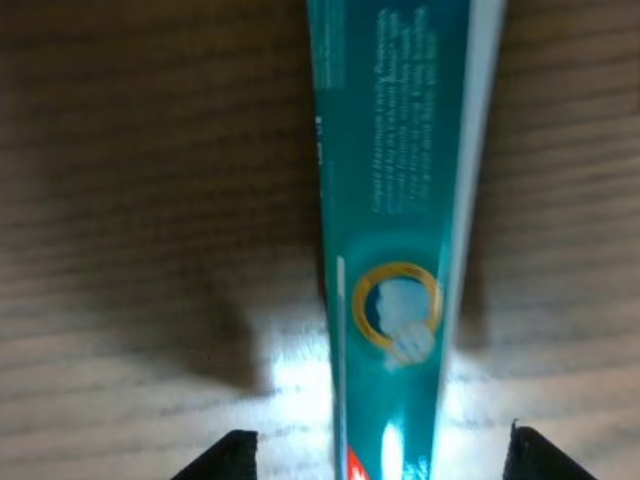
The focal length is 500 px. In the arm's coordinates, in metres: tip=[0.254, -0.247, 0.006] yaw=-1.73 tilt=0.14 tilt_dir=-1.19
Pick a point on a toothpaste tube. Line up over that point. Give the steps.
Toothpaste tube: at (403, 51)
Spot straight below the gripper: (366, 454)
Offset right in the image ≈ 0.004 m
Offset up in the image ≈ 0.071 m
Image right, in the arm's axes = (cos(yaw), sin(yaw)) = (cos(-1.73), sin(-1.73)) = (-0.159, -0.987)
Image up, in the arm's axes = (-sin(yaw), cos(yaw)) = (0.987, -0.159)
Move = offset right · image right + offset up · image up = 0.004 · (-0.159, -0.987) + 0.071 · (0.987, -0.159) = (0.069, -0.015) m
Target = tip + move = (0.254, -0.247) + (0.069, -0.015) = (0.323, -0.262) m
Distance to move = √(0.069² + (-0.015)²) = 0.071 m
Lined up before the move (within 0.02 m)? 0.071 ≥ 0.02, so no
